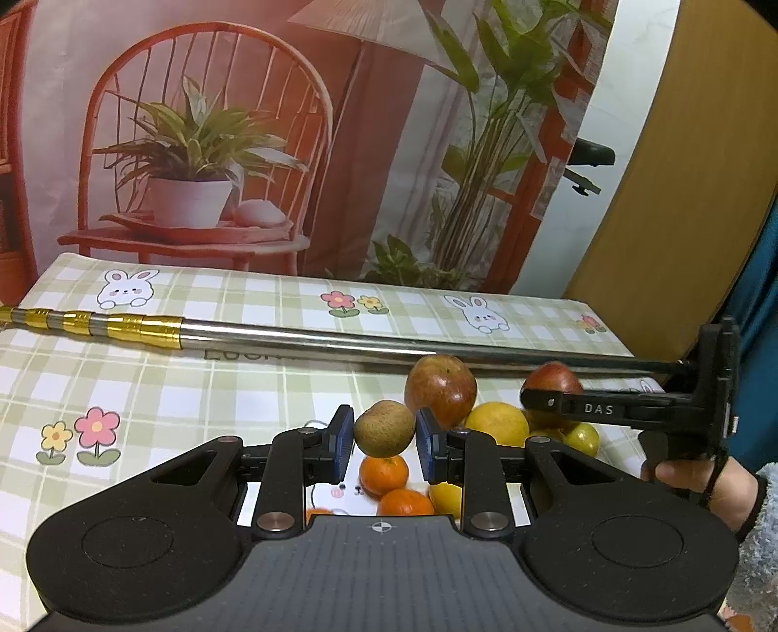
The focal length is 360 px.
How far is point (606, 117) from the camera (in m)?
0.885
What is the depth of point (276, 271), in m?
0.627
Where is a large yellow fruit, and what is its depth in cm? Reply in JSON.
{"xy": [501, 420], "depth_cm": 27.1}
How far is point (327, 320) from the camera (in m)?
0.394
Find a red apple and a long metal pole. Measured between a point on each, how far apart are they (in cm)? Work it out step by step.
Red apple: at (441, 385), depth ≈ 28.3 cm
Long metal pole: at (166, 332), depth ≈ 28.1 cm
Offset in the image plane ≈ 24.2 cm
Depth offset = 28.3 - 28.1 = 0.2 cm
Straight-line distance = sqrt(offset in the image plane^2 + depth offset^2) = sqrt(24.2^2 + 0.2^2) = 24.2 cm
